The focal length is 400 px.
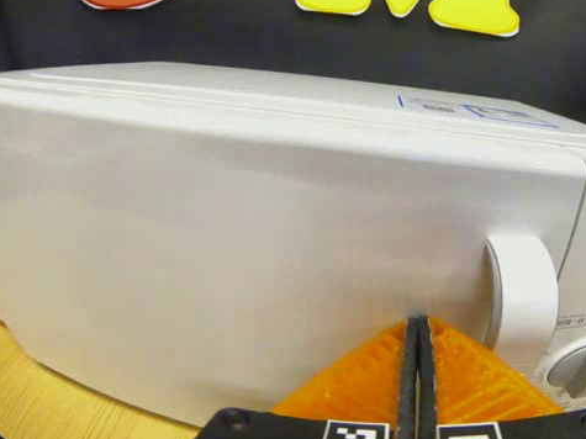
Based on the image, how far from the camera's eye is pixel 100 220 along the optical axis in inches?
5.89

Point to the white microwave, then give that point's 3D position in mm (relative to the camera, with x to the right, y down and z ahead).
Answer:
[260, 241], at (-11, 9, 138)

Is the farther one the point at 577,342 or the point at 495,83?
the point at 495,83

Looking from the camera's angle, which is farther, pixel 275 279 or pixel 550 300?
pixel 275 279

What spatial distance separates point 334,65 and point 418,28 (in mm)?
139

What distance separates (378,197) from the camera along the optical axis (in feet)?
0.405

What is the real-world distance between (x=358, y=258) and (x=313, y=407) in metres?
0.061

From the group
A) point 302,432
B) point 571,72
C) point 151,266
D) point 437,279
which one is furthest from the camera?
point 571,72

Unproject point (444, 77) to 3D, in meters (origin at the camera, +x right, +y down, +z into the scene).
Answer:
(0.211, -0.230, 0.496)

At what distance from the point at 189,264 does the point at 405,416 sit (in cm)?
9.7

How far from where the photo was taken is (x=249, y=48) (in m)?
0.528

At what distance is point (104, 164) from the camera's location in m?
0.138

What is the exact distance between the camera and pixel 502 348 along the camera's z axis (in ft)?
0.372

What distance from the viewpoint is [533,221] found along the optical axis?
4.61 inches

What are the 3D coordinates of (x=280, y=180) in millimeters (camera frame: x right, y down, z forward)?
(-4, -14, 127)

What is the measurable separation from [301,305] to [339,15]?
0.506m

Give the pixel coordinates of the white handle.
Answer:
[519, 302]

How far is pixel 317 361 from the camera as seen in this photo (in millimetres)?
161

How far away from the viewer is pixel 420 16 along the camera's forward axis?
18.68 inches

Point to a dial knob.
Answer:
(581, 368)
